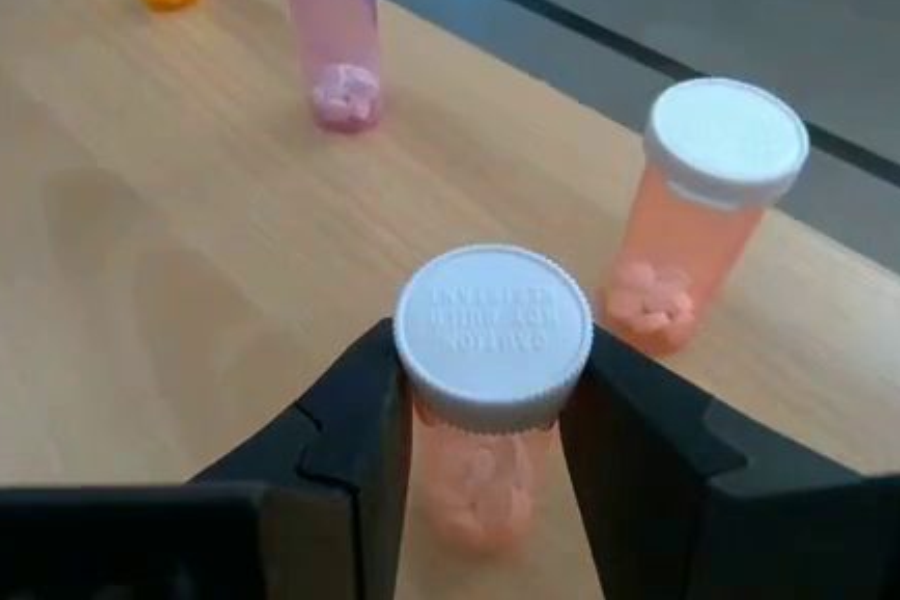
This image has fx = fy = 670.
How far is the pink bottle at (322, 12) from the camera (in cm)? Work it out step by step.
Real size ≈ 2.3 cm
Edge pixels: (291, 13), (376, 11)
Size in pixels = √((376 − 291)² + (13 − 11)²) = 85 px
Depth = focal length × real size ÷ size in pixels = 670 × 2.3 ÷ 85 = 18.1 cm
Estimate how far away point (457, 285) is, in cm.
8.9
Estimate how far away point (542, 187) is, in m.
0.189
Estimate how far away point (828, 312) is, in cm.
16.1
